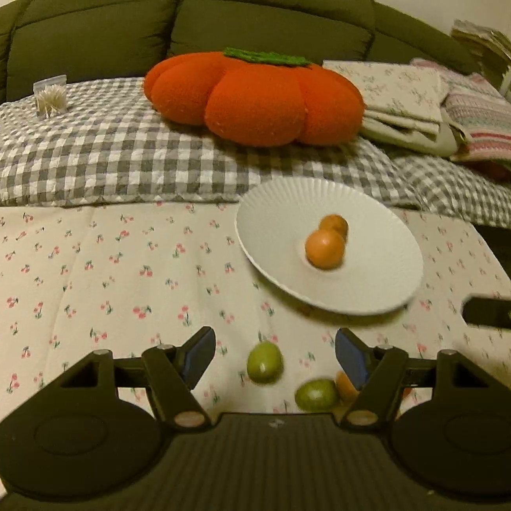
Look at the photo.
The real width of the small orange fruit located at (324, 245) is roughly 0.042 m.
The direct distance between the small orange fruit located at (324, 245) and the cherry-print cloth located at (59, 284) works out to 0.276 m.
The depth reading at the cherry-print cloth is 0.237 m.
